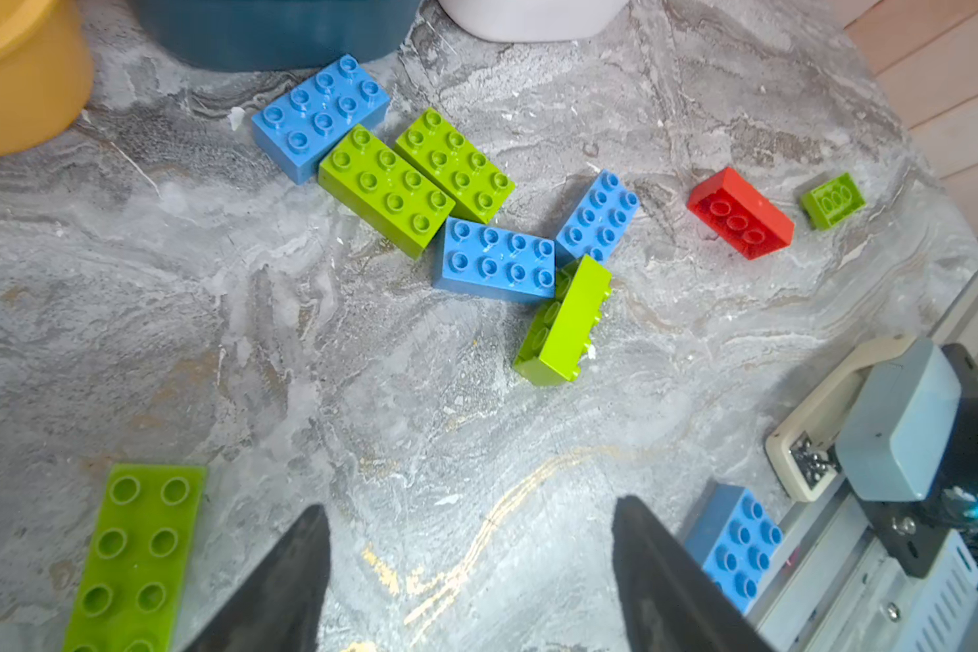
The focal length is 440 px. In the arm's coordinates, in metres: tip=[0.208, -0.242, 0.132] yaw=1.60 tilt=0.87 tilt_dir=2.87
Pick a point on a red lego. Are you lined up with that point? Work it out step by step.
Red lego: at (728, 203)
Going straight down, the gripper lands at: (380, 486)
Error right in the image ~ 0.223 m
Error up in the image ~ 0.160 m
Image right, in the arm's axes = (cos(yaw), sin(yaw)) = (cos(1.60), sin(1.60)) = (-0.029, 1.000)
Image up, in the arm's axes = (-sin(yaw), cos(yaw)) = (-1.000, -0.029)
Move = error right * image right + error up * image up = 0.223 * (-0.029, 1.000) + 0.160 * (-1.000, -0.029) = (-0.166, 0.218) m
Goal = tip + move = (0.208, -0.242) + (-0.166, 0.218) = (0.042, -0.024) m
Distance to move = sqrt((-0.166)**2 + 0.218**2) = 0.274 m
Lined up (within 0.02 m)? 0.274 >= 0.02, so no
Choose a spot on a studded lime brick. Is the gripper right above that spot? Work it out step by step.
Studded lime brick: at (434, 146)
Going straight down, the gripper lands at: (380, 486)
Error right in the image ~ 0.016 m
Error up in the image ~ 0.159 m
Image right, in the arm's axes = (cos(yaw), sin(yaw)) = (cos(1.60), sin(1.60)) = (-0.029, 1.000)
Image up, in the arm's axes = (-sin(yaw), cos(yaw)) = (-1.000, -0.029)
Move = error right * image right + error up * image up = 0.016 * (-0.029, 1.000) + 0.159 * (-1.000, -0.029) = (-0.159, 0.011) m
Goal = tip + move = (0.208, -0.242) + (-0.159, 0.011) = (0.049, -0.231) m
Distance to move = sqrt((-0.159)**2 + 0.011**2) = 0.159 m
Lined up (within 0.02 m)? 0.159 >= 0.02, so no
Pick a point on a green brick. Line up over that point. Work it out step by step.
Green brick: at (123, 620)
Going straight down, the gripper lands at: (380, 486)
Error right in the image ~ -0.088 m
Error up in the image ~ -0.035 m
Image right, in the arm's axes = (cos(yaw), sin(yaw)) = (cos(1.60), sin(1.60)) = (-0.029, 1.000)
Image up, in the arm's axes = (-sin(yaw), cos(yaw)) = (-1.000, -0.029)
Move = error right * image right + error up * image up = -0.088 * (-0.029, 1.000) + (-0.035) * (-1.000, -0.029) = (0.038, -0.087) m
Goal = tip + move = (0.208, -0.242) + (0.038, -0.087) = (0.246, -0.329) m
Distance to move = sqrt(0.038**2 + (-0.087)**2) = 0.095 m
Lined up to begin with (within 0.02 m)? 0.095 >= 0.02, so no
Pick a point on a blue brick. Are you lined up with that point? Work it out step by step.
Blue brick: at (337, 99)
Going straight down, the gripper lands at: (380, 486)
Error right in the image ~ -0.037 m
Error up in the image ~ 0.173 m
Image right, in the arm's axes = (cos(yaw), sin(yaw)) = (cos(1.60), sin(1.60)) = (-0.029, 1.000)
Image up, in the arm's axes = (-sin(yaw), cos(yaw)) = (-1.000, -0.029)
Move = error right * image right + error up * image up = -0.037 * (-0.029, 1.000) + 0.173 * (-1.000, -0.029) = (-0.172, -0.042) m
Goal = tip + move = (0.208, -0.242) + (-0.172, -0.042) = (0.036, -0.284) m
Distance to move = sqrt((-0.172)**2 + (-0.042)**2) = 0.177 m
Lined up (within 0.02 m)? 0.177 >= 0.02, so no
